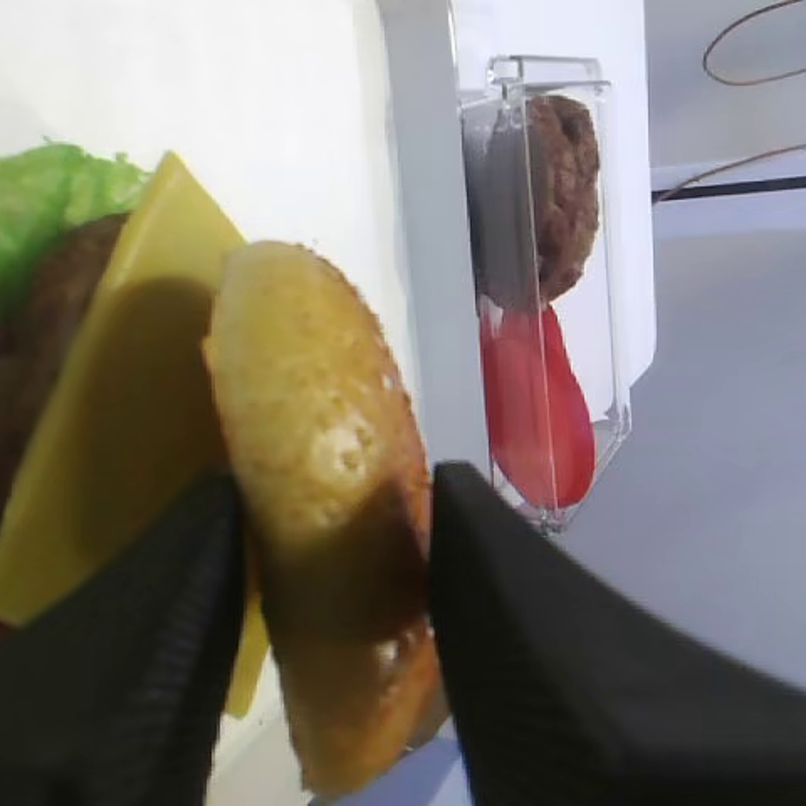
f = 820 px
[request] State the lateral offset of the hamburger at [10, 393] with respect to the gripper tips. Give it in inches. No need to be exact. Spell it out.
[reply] Left: two inches.
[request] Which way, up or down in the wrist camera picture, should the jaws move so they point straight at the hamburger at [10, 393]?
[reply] Up.
